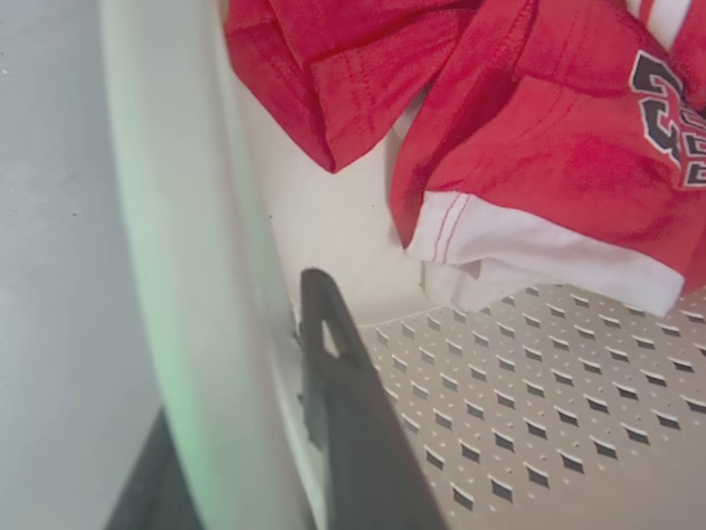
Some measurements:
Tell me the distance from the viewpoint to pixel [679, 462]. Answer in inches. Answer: Its depth is about 7.1 inches.
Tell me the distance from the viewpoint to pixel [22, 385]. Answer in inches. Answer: Its depth is about 8.8 inches.
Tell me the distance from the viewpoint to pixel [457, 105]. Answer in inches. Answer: Its depth is about 8.2 inches.
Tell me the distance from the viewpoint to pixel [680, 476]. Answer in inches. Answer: Its depth is about 6.9 inches.
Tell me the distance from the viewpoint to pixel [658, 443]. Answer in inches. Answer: Its depth is about 7.3 inches.
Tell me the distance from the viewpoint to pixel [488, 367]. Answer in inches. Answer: Its depth is about 8.8 inches.
